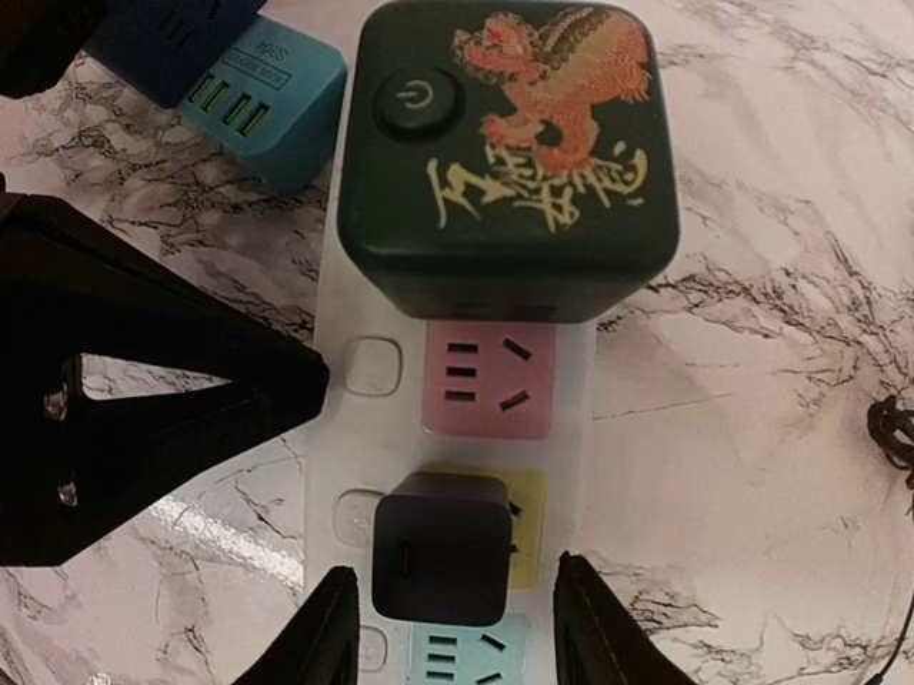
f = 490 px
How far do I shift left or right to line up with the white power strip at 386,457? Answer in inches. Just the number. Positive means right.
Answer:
-0.7
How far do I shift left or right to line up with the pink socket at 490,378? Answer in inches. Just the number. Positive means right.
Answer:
+0.4
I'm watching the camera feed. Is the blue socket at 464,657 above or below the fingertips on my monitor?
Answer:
below
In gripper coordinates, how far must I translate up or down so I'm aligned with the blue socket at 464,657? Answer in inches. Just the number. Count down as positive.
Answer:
+1.8
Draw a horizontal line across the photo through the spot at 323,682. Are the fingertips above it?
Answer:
yes
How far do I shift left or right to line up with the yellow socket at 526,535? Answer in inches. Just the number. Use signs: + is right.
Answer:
+0.8
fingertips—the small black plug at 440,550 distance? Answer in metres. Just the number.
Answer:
0.010
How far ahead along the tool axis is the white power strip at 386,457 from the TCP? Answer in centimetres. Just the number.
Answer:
4.0
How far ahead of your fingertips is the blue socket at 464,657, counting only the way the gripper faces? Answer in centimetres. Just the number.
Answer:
0.7
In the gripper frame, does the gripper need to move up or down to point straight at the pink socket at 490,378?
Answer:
up
